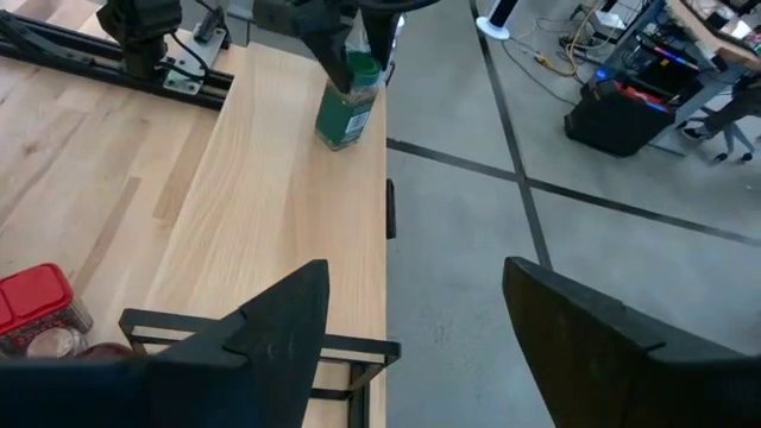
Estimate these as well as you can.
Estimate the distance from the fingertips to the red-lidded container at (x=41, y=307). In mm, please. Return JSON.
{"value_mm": 376}

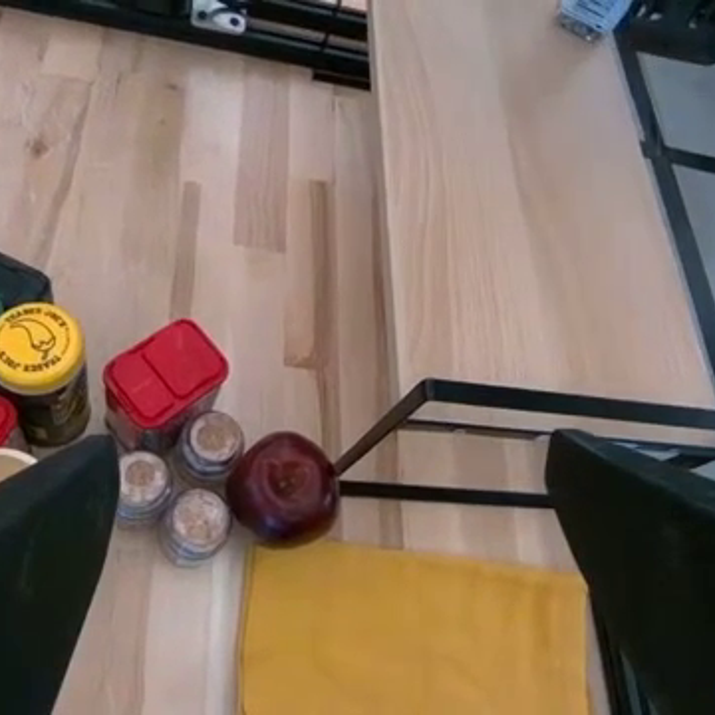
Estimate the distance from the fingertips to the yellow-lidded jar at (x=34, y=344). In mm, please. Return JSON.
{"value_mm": 263}

